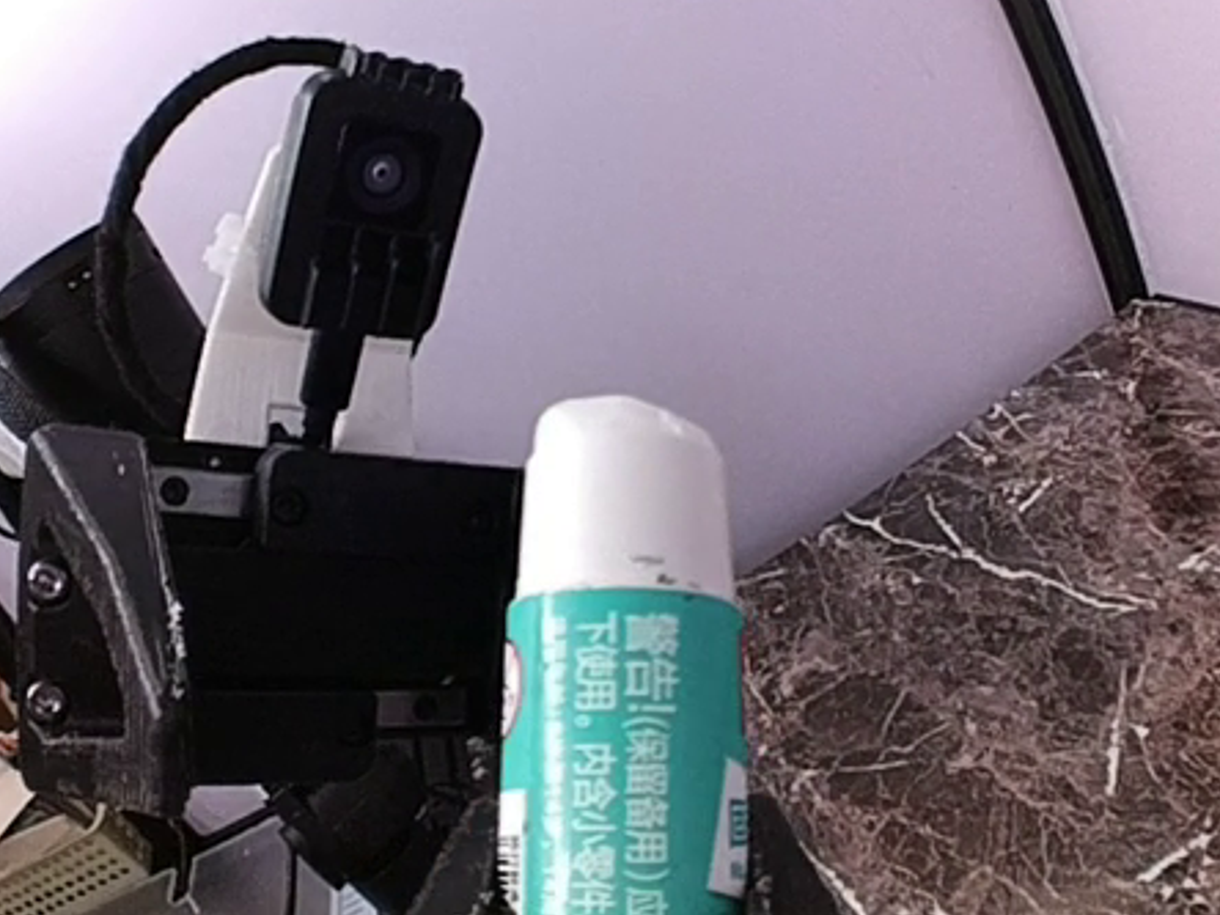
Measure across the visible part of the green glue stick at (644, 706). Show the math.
Actual span ≈ 2.1 cm
Edges: (504, 706), (740, 706)
Apparent span = 740 − 504 = 236 px
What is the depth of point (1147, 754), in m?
0.390
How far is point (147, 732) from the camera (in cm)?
9.6
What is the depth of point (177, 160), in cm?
61.2
